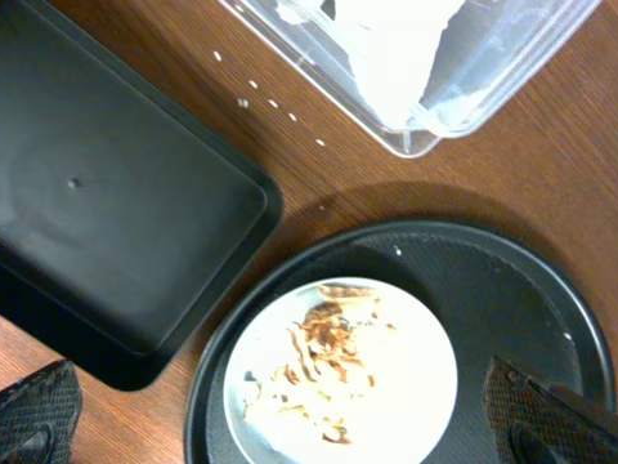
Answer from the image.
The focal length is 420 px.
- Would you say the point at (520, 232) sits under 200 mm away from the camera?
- No.
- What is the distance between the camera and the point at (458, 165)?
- 344 mm.
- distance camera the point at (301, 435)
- 347 mm.
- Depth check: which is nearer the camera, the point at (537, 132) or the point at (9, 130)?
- The point at (9, 130).
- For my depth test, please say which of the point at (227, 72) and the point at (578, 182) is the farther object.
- The point at (578, 182).
